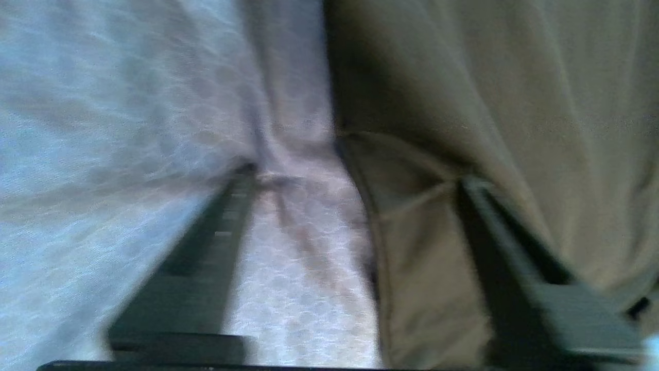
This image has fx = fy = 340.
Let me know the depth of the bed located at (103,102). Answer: 8.2 centimetres
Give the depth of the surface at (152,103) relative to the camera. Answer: 8.8 centimetres
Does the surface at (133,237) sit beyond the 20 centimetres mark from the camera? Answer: no
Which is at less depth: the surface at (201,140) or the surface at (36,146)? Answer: the surface at (36,146)
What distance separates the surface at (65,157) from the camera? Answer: 8.2 centimetres
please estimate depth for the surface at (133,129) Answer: 8.8 centimetres
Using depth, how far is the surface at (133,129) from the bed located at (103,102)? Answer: 0.9 centimetres
